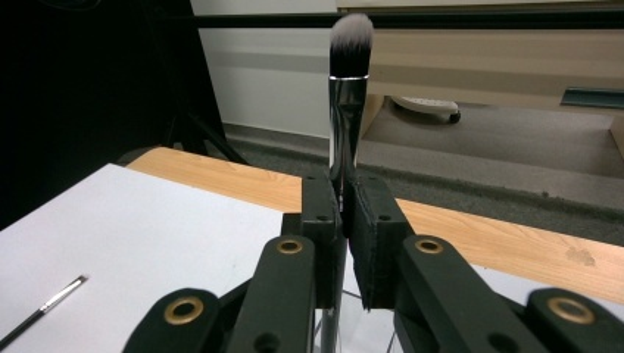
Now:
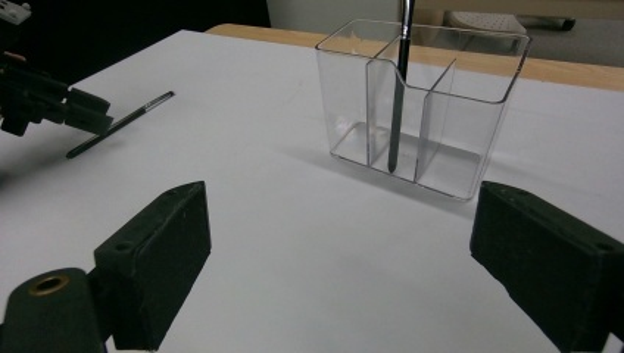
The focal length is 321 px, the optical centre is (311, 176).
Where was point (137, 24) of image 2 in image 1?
[71, 119]
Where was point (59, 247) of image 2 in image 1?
out of view
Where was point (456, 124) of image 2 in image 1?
out of view
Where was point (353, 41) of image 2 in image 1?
hidden
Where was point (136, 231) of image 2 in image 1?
on the gripper
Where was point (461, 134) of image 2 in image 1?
out of view
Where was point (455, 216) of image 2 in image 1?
out of view
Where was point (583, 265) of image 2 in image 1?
on the gripper
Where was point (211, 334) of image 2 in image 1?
out of view
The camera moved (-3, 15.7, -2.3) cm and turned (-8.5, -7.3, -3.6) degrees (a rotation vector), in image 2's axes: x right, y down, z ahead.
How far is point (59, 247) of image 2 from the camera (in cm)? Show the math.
In image 1: out of view, so can't triangulate
Depth by eye ≈ 26.0 cm
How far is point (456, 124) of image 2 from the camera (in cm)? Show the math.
In image 1: out of view, so can't triangulate
Depth by eye ≈ 19.9 cm
